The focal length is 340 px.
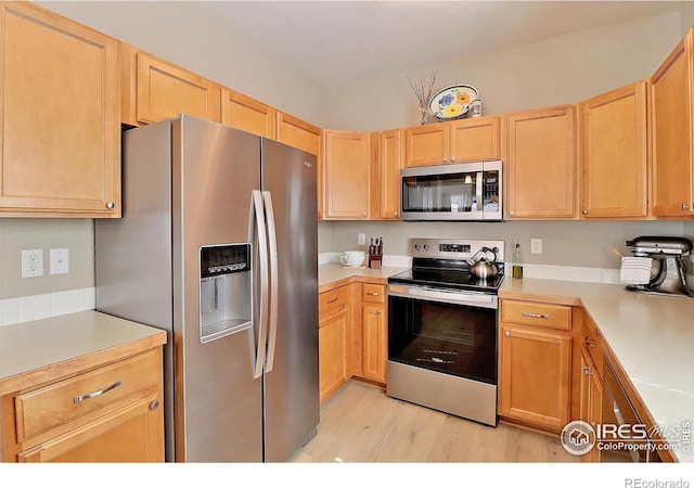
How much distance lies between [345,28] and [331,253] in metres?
1.94

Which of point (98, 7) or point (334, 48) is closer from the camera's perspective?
point (98, 7)

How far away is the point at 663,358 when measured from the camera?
1.07 m

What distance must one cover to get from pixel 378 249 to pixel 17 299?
2.39m

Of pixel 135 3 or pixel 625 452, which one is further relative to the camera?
pixel 135 3

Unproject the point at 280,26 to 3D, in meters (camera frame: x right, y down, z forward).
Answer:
(-0.47, -1.52, 2.38)

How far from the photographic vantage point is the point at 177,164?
131 centimetres

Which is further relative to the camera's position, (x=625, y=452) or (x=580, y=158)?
(x=580, y=158)

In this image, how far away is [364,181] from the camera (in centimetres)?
292

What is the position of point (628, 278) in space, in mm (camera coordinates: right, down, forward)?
(1670, 203, 2018)

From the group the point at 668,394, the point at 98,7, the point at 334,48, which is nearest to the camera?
the point at 668,394

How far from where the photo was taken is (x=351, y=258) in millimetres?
3086

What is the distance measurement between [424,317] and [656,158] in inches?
61.3

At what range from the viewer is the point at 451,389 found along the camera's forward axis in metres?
2.31

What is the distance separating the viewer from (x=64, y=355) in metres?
1.11

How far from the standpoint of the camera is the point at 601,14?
2229 mm

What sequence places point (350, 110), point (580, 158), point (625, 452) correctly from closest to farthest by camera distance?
1. point (625, 452)
2. point (580, 158)
3. point (350, 110)

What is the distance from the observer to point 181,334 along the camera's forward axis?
4.32ft

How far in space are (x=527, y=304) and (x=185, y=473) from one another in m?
1.98

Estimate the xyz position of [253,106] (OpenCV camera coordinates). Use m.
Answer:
(-0.59, -0.87, 2.15)

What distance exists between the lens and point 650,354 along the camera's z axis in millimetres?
1104

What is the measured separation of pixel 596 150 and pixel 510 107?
84cm

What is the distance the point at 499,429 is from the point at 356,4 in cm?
285
